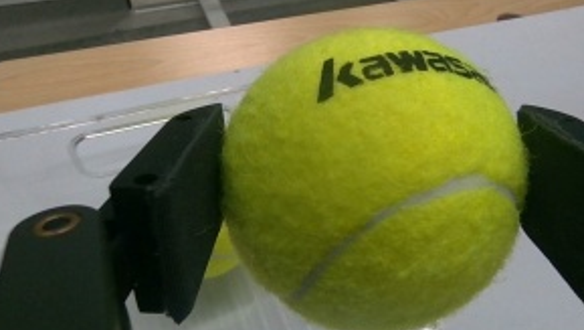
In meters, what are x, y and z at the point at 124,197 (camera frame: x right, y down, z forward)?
(-0.027, 0.005, 0.074)

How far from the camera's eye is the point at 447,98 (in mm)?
69

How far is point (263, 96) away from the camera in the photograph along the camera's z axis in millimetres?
77

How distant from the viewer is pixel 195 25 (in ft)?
5.519

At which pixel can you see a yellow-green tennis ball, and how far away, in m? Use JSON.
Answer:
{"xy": [372, 179], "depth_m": 0.065}

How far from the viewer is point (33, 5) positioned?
1700 mm

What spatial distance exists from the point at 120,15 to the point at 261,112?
1.821 m

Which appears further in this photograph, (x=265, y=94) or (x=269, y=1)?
(x=269, y=1)

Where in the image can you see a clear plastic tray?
(13, 148)

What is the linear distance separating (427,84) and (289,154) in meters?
0.025

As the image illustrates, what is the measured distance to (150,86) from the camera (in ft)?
1.211

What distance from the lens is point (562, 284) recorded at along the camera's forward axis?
24.9 cm

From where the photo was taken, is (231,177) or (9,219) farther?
(9,219)

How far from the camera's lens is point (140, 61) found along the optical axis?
0.426 meters

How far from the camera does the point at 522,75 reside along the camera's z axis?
1.294 feet

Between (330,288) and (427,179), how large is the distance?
0.079 feet

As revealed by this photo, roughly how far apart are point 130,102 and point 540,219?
32.6 centimetres

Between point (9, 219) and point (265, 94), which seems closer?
point (265, 94)

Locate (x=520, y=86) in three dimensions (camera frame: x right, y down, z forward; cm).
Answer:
(21.0, -7.3, 38.3)
